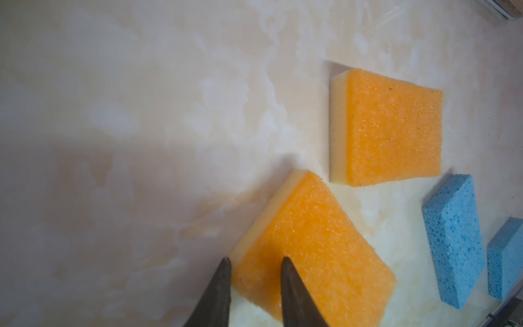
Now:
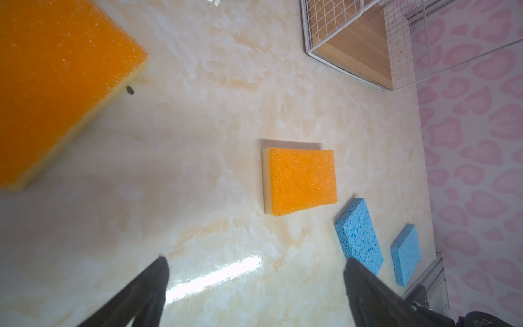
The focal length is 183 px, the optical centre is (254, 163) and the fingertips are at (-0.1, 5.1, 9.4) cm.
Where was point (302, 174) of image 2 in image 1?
[396, 123]
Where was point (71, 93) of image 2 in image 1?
out of view
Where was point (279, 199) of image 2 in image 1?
[360, 159]
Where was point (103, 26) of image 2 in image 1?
out of view
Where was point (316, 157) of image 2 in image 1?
[418, 98]
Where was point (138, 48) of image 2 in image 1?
out of view
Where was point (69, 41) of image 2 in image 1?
out of view
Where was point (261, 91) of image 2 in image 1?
out of view
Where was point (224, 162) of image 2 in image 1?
[272, 91]
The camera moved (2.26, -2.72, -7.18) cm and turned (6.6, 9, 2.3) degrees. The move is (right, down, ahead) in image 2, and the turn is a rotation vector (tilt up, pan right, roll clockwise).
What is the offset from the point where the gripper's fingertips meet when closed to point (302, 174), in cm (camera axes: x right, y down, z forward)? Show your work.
Same point in image 1: (396, 123)
Lens distortion: small
With the camera's turn undone = (396, 123) rotated by (-6.6, -9, -2.3) degrees = (352, 143)
Disparity in x = 352 - 302 = 50 px
Pixels from centre = 352 - 254 = 98 px
Depth = (focal length * move right - pixels from centre * move ahead) / disparity = (183 * 2.26 - 98 * (-7.18)) / 50 = (413.58 - (-703.64)) / 50 = 1117.22 / 50 = 22.3 cm
Right of the camera = (x - centre x) * depth / focal length = (302 - 254) * 22.3 / 183 = 5.8 cm
Down from the camera = (y - centre y) * depth / focal length = (174 - 163) * 22.3 / 183 = 1.3 cm
From the fingertips = (right, down, depth) - fingertips = (5.8, 1.3, 22.3) - (-0.1, 5.1, 9.4) = (5.9, -3.8, 12.9) cm
Between the fingers? no
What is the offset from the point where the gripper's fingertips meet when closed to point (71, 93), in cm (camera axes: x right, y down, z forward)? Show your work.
Same point in image 1: out of view, so can't triangulate
Depth by eye ≈ 11.4 cm
Right of the camera ≈ -11.4 cm
Down from the camera ≈ -4.1 cm
From the fingertips = (right, down, depth) - fingertips = (-11.4, -4.1, 11.4) - (-0.1, 5.1, 9.4) = (-11.3, -9.2, 2.0) cm
Between the fingers? no
